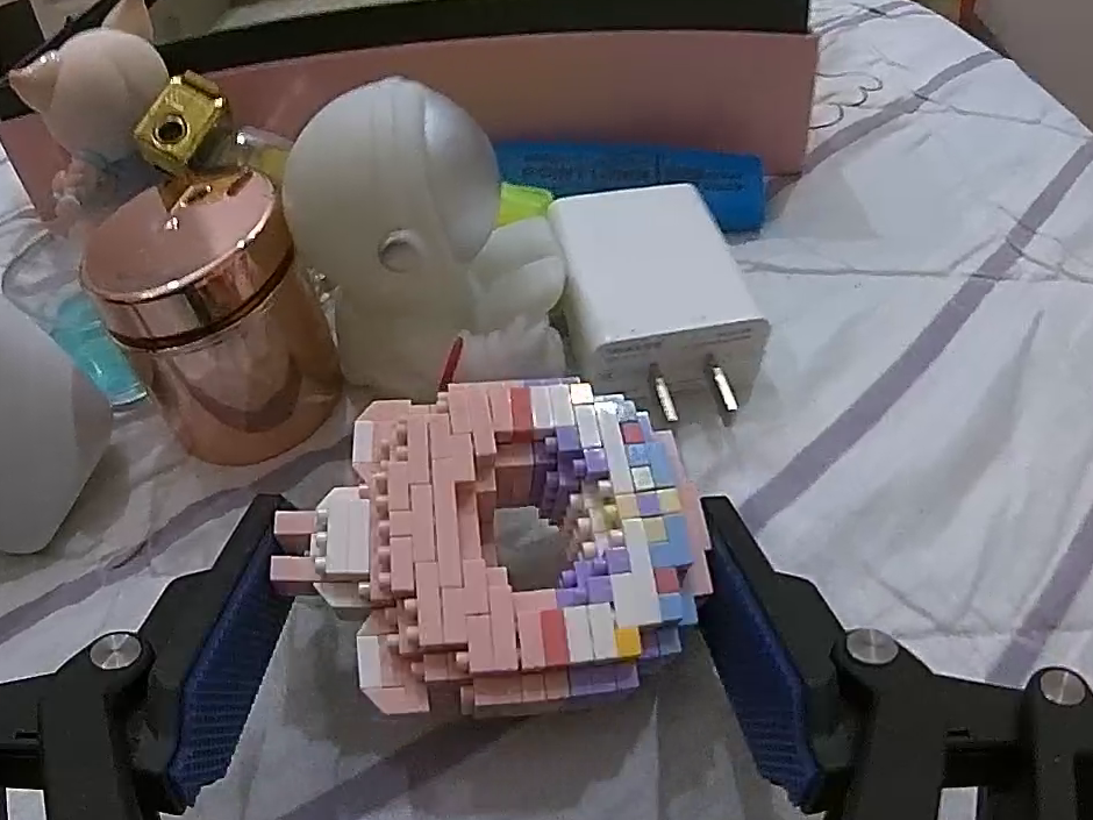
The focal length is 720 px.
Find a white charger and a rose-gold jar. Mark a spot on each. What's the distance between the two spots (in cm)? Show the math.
White charger: at (658, 286), depth ~ 14.5 cm
Rose-gold jar: at (212, 321), depth ~ 12.7 cm
Difference in the image plane ~ 8.7 cm
Depth difference = 14.5 - 12.7 = 1.8 cm
Straight-line distance = sqrt(difference in the image plane**2 + depth difference**2) = sqrt(8.7**2 + 1.8**2) = 8.9 cm
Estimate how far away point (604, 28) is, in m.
0.180
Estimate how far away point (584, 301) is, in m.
0.145
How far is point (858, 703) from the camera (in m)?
0.065
